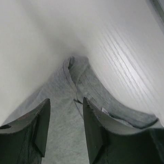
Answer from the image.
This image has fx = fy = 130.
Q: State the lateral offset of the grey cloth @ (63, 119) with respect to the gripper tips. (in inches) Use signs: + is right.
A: -0.3
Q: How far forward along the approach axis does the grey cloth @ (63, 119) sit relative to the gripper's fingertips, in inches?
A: 1.0
